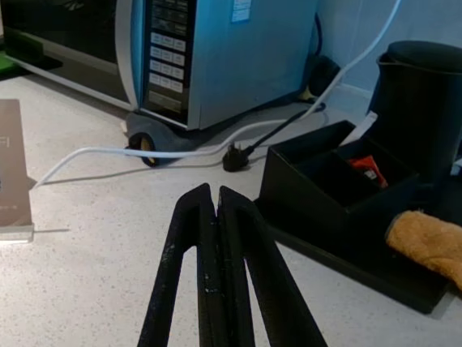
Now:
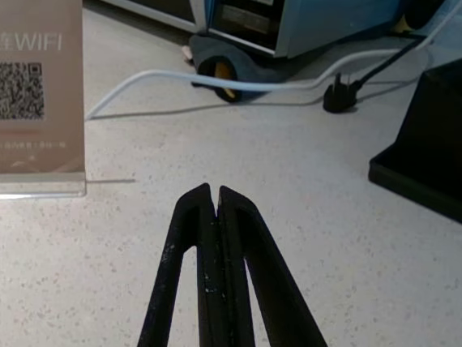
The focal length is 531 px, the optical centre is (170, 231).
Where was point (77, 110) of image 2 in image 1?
[23, 184]
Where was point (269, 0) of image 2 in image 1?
[179, 89]
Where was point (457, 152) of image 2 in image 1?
[294, 202]
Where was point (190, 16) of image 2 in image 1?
[125, 98]
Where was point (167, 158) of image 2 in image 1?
[95, 212]
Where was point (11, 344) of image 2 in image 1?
out of view
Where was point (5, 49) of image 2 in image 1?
out of view
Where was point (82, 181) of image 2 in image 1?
[30, 231]
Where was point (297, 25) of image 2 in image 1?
[202, 106]
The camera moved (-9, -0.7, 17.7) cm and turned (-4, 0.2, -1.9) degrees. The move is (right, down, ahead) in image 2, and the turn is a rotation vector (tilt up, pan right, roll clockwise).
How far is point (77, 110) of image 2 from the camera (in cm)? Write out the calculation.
Match in image 1: (23, 184)
Lens distortion: small
Without the rotation = (23, 184) rotated by (4, -0.2, 1.9) degrees = (22, 141)
Disparity in x = 22 - 77 = -55 px
Pixels from centre = 22 - 170 = -148 px
Depth = (focal length * move right - pixels from centre * move ahead) / disparity = (531 * (-9) - (-148) * 17.7) / (-55) = (-4779 - (-2619.6)) / (-55) = -2159.4 / (-55) = 39.3 cm
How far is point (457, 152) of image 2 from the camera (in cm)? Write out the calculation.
Match in image 1: (294, 202)
Lens distortion: small
Without the rotation = (294, 202) rotated by (4, -0.2, 1.9) degrees = (294, 169)
Disparity in x = 294 - 457 = -163 px
Pixels from centre = 294 - 170 = 124 px
Depth = (focal length * move right - pixels from centre * move ahead) / disparity = (531 * (-9) - 124 * 17.7) / (-163) = (-4779 - 2194.8) / (-163) = -6973.8 / (-163) = 42.8 cm
